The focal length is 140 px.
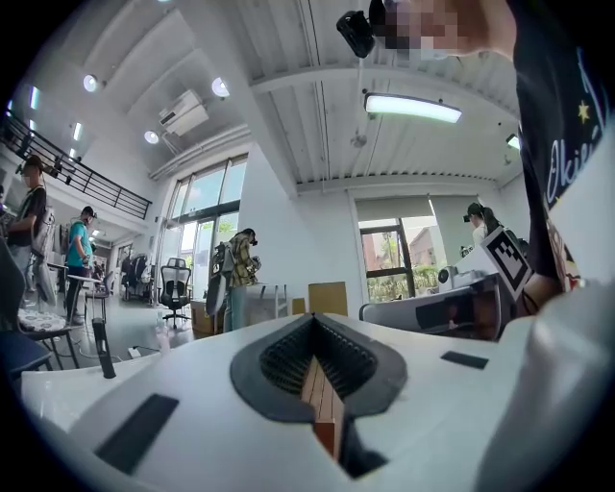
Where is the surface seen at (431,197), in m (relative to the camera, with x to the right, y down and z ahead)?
(2.632, -0.960, 2.499)

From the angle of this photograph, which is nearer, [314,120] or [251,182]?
[314,120]

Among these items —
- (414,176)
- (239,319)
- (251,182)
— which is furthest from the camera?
(251,182)

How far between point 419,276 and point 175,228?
6137 mm

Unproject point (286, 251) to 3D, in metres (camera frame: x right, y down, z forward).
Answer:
(-0.394, 0.161, 2.505)

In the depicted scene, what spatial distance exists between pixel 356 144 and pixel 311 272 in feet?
6.349

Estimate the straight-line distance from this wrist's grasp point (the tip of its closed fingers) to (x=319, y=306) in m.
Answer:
2.318

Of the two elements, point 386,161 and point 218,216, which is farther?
point 218,216

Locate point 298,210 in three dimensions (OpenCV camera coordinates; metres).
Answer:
(-0.204, -0.579, 2.649)

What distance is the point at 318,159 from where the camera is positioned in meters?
2.125

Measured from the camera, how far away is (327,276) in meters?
2.323

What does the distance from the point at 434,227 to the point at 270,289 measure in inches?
132.05

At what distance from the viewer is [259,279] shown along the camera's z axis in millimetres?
2442

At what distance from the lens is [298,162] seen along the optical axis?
2.174 meters

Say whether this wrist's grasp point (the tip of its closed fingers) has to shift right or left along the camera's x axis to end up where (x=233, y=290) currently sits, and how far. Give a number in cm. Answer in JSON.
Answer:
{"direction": "left", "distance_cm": 85.3}

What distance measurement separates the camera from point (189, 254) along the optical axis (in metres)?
3.199

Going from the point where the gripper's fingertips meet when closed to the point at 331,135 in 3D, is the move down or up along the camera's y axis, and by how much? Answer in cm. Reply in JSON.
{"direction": "up", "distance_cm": 148.0}

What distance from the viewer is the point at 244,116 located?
1.094 m

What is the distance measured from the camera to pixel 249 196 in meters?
2.904

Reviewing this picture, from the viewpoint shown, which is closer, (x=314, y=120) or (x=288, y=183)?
(x=314, y=120)

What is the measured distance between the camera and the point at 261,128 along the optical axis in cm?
126.6

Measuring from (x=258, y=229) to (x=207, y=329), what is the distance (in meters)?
1.894

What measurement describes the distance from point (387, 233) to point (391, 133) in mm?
1726

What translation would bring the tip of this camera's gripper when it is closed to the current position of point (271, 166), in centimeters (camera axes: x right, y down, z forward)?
(-53.7, -110.6, 174.7)

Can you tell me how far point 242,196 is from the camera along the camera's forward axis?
293.1 centimetres

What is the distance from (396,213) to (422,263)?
109.2 centimetres

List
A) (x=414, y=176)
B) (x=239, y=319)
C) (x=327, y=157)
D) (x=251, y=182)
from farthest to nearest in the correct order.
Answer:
(x=251, y=182)
(x=414, y=176)
(x=327, y=157)
(x=239, y=319)
